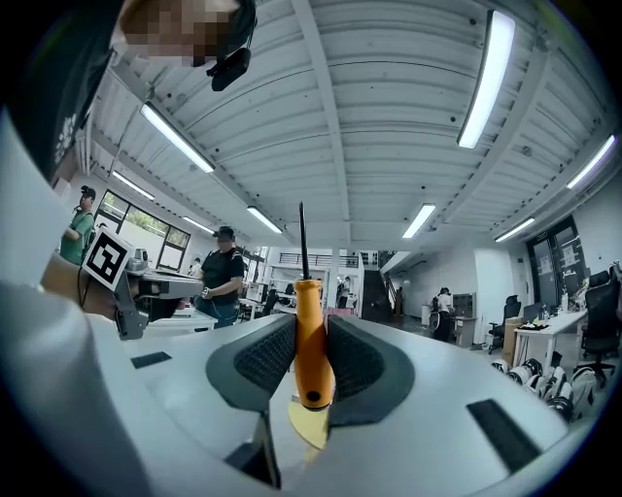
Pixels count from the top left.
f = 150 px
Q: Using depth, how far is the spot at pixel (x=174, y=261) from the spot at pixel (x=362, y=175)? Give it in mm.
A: It comes to 7220 millimeters.
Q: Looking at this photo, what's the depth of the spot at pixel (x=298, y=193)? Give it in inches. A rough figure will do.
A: Its depth is about 108 inches.
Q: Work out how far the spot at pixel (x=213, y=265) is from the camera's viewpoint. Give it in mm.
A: That's 1512 millimeters.
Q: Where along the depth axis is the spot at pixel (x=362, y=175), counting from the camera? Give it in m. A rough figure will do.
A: I'd estimate 2.05 meters.
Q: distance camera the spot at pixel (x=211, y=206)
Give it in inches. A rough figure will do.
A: Around 140 inches.
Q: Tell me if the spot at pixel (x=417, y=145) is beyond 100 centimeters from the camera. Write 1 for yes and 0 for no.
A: 1
